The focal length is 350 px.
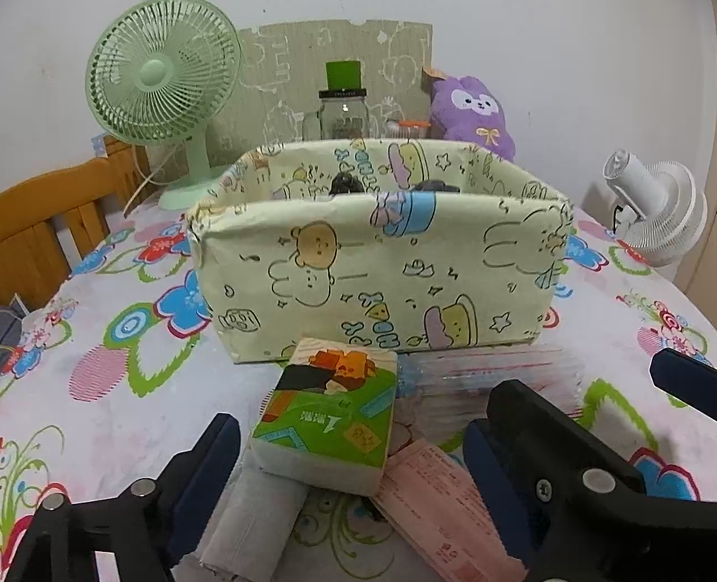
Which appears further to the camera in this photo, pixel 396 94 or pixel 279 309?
pixel 396 94

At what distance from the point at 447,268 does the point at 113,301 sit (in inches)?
11.36

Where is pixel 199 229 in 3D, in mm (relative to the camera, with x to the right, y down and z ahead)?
(-68, -28, 137)

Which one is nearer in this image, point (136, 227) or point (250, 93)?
point (136, 227)

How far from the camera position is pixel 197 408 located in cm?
17.1

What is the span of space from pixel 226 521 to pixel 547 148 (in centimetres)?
85.4

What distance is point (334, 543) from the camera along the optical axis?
0.112m

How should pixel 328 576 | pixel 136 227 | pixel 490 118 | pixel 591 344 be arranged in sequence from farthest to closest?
1. pixel 490 118
2. pixel 136 227
3. pixel 591 344
4. pixel 328 576

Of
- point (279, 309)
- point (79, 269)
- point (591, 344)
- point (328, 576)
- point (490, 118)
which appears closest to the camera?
point (328, 576)

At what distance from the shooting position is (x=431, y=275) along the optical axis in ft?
0.547

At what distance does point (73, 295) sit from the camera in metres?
0.276

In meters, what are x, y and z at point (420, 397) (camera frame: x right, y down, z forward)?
(0.033, 0.056, 0.174)

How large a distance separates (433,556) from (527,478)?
7.1cm

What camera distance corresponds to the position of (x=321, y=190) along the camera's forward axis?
281 mm

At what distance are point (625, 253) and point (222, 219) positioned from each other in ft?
1.388

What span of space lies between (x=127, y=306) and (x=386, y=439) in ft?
0.836

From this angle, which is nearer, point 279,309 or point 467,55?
point 279,309

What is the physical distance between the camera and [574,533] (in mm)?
38

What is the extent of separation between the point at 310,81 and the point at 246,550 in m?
0.659

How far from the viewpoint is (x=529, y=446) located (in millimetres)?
63

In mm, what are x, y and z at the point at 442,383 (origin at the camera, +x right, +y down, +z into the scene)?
(46, 49, 177)

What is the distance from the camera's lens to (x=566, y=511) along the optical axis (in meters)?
0.043

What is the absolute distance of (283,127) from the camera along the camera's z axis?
58.4 cm
